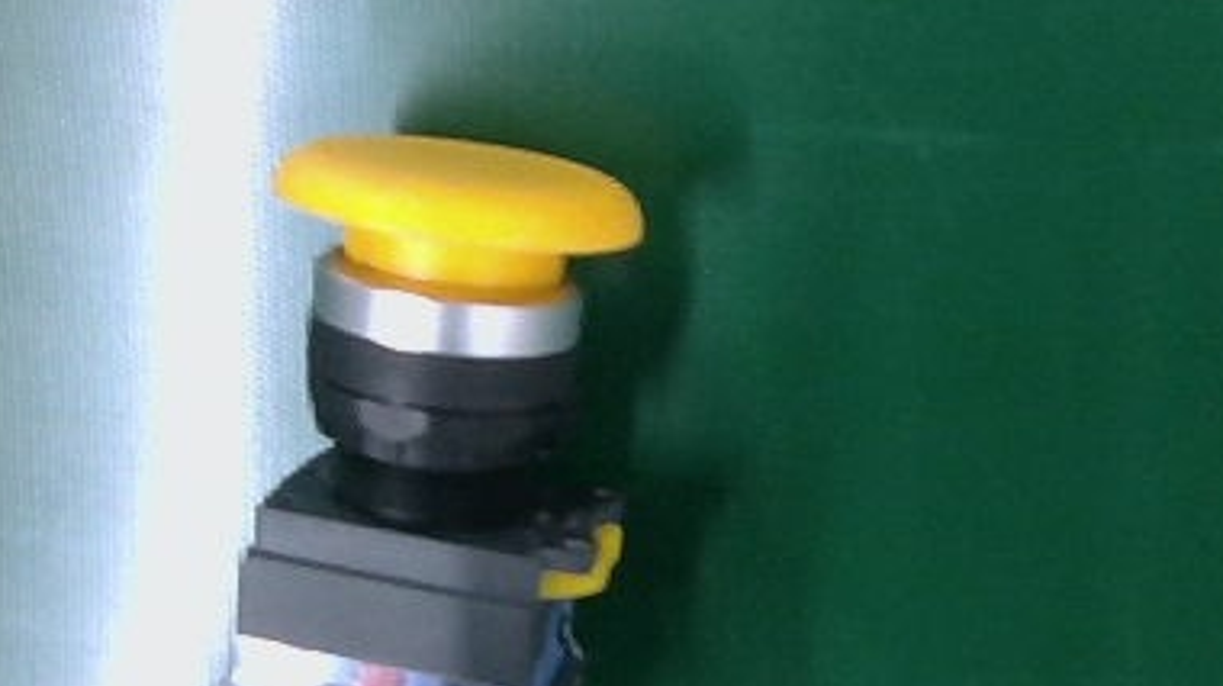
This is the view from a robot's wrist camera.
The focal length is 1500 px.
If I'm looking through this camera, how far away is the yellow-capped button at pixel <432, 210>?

approximately 14.4 centimeters

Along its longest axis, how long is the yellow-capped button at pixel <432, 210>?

approximately 3.7 centimeters

